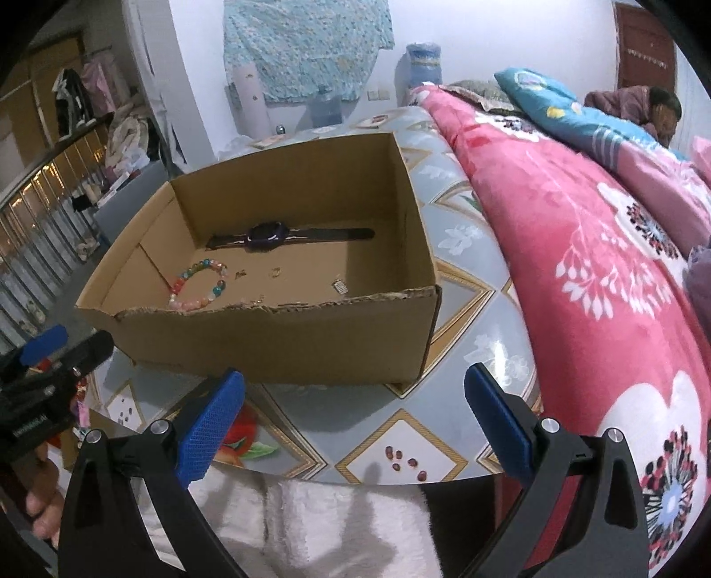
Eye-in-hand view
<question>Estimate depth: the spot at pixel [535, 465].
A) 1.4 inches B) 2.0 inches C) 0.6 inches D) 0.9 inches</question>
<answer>B) 2.0 inches</answer>
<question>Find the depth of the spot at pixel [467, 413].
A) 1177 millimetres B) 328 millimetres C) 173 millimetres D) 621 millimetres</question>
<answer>C) 173 millimetres</answer>
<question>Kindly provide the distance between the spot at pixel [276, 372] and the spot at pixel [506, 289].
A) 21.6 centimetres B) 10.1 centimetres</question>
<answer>A) 21.6 centimetres</answer>
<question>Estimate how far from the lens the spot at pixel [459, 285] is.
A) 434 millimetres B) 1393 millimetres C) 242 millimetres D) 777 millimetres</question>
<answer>C) 242 millimetres</answer>
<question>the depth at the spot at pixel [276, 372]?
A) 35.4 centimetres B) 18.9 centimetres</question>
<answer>B) 18.9 centimetres</answer>
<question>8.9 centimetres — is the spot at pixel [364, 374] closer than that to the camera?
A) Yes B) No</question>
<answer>B) No</answer>
